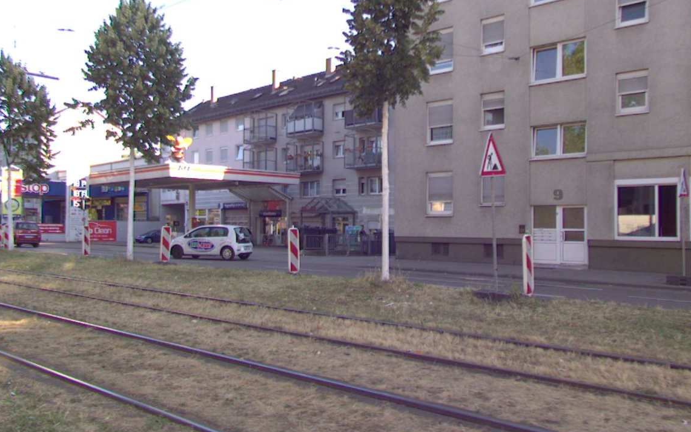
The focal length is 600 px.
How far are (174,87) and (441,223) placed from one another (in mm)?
10829

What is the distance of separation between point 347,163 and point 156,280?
3190cm

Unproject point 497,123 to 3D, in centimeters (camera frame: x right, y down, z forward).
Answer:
(562, -332, 2227)

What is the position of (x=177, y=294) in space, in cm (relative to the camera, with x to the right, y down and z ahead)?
(-364, 164, 1312)

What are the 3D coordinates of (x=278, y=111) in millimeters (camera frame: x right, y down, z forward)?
(-5741, -8798, 52027)

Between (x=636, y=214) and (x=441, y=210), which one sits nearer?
(x=636, y=214)

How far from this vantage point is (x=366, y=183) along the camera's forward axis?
148 ft

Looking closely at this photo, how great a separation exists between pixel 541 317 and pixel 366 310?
2.97 meters

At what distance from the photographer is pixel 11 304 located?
1147 centimetres

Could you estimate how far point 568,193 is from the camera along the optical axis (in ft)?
65.7

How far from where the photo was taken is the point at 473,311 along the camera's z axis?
983cm

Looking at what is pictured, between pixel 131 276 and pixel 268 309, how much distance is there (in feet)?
23.1

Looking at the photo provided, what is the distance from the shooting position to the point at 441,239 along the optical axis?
2313 cm

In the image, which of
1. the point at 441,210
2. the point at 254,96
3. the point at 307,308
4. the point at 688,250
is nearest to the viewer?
the point at 307,308

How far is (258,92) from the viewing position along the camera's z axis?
62691 millimetres

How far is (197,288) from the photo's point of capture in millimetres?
13771

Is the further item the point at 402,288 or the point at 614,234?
the point at 614,234

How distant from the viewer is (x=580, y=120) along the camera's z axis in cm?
1983

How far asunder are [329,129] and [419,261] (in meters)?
25.7

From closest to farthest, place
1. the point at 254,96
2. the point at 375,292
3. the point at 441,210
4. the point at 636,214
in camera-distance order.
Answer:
the point at 375,292 < the point at 636,214 < the point at 441,210 < the point at 254,96

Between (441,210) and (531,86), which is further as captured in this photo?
(441,210)

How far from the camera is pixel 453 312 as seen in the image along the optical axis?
32.4 ft

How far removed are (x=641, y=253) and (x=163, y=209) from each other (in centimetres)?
5534
